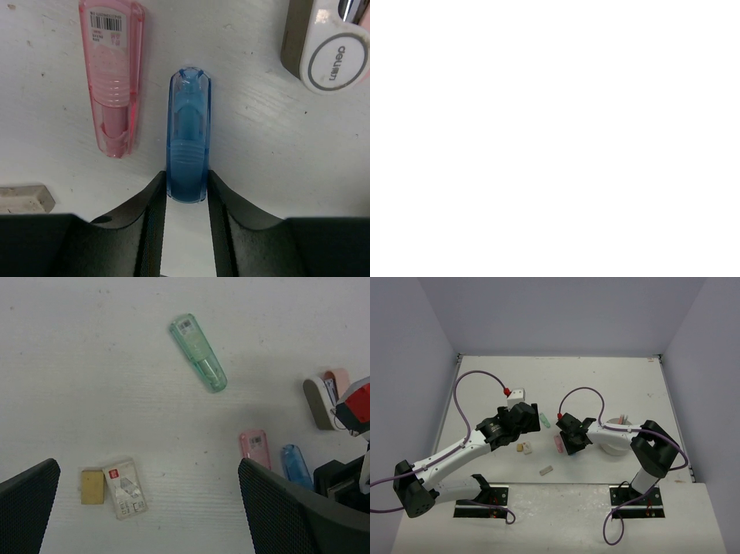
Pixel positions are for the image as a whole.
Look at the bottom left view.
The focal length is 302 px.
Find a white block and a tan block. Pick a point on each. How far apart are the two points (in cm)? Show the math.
White block: pixel (124, 488), depth ≈ 29.2 cm
Tan block: pixel (93, 486), depth ≈ 29.2 cm
Difference across the image ≈ 3.1 cm
Depth difference = 29.2 − 29.2 = 0.0 cm
Total distance = √(difference across the image² + depth difference²) = √(3.1² + 0.0²) = 3.1 cm
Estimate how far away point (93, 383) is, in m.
0.302
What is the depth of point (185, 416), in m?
0.314
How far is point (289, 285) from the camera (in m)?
0.326
